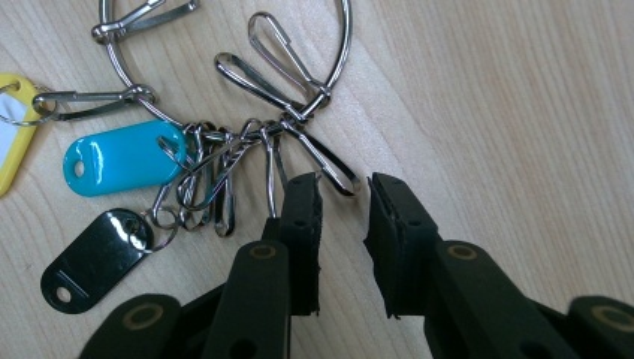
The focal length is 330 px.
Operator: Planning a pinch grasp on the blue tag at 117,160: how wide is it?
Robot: It measures about 2.1 centimeters.
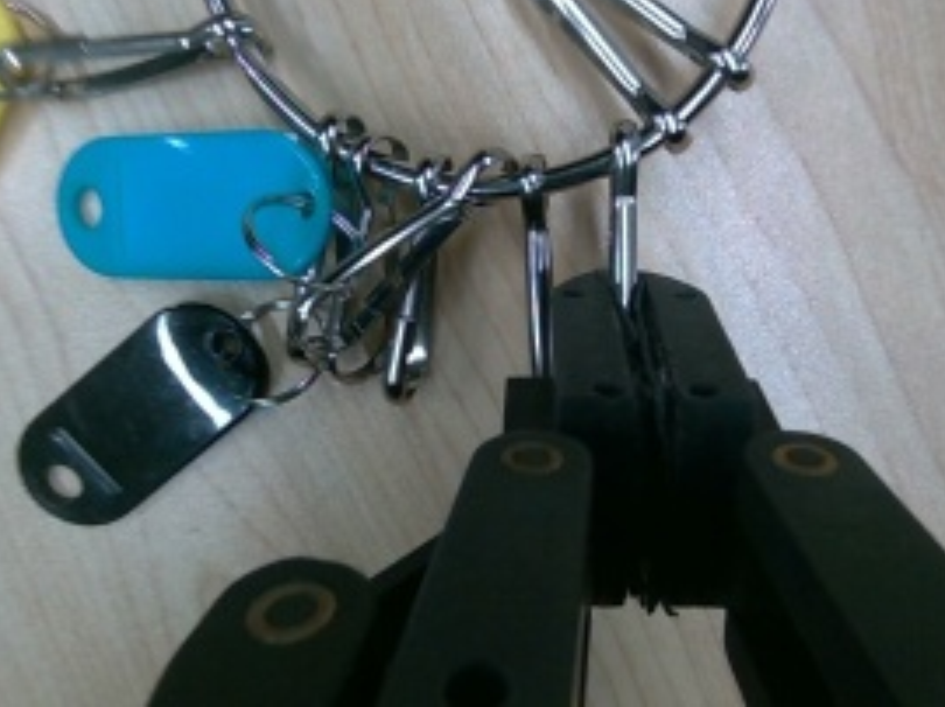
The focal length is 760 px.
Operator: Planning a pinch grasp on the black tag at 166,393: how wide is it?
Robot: It measures about 2.0 centimeters.
